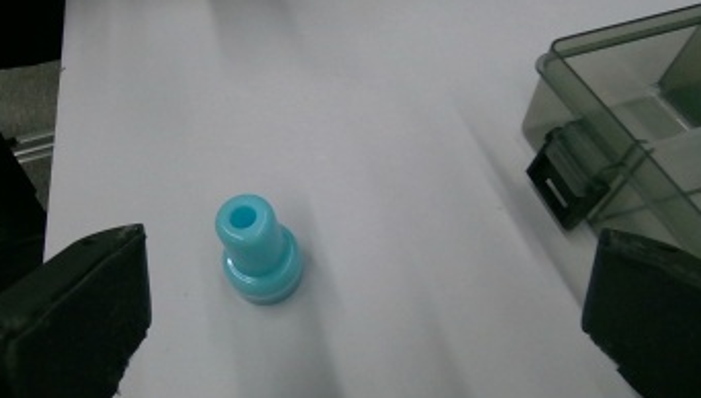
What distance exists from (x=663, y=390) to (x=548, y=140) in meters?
0.098

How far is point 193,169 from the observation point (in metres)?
0.186

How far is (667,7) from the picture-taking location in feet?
0.765

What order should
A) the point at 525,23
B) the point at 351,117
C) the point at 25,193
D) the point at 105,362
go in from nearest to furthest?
the point at 105,362
the point at 351,117
the point at 525,23
the point at 25,193

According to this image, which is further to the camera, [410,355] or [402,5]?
[402,5]

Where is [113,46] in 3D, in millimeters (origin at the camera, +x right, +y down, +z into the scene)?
(-129, -83, 235)

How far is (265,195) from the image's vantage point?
177 mm

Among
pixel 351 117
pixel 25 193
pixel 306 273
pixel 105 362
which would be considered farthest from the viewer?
pixel 25 193

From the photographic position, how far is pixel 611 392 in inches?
5.29

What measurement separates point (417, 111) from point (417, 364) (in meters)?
0.108

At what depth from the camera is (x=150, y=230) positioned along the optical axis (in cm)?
17.0

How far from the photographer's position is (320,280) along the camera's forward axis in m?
0.156

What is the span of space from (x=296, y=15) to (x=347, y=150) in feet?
0.328

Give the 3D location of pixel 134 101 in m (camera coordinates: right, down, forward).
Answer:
(-0.105, -0.047, 0.210)

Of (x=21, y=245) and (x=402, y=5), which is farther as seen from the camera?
(x=21, y=245)

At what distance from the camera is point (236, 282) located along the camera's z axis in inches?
5.57

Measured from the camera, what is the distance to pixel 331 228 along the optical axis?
0.168 metres

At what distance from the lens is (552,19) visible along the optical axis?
232 mm

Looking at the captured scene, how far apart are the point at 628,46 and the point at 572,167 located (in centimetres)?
5.5

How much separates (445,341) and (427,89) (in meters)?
0.115

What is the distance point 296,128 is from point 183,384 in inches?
4.41

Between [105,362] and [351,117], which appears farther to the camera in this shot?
[351,117]

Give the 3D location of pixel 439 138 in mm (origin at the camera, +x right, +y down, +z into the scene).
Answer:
(37, -25, 191)
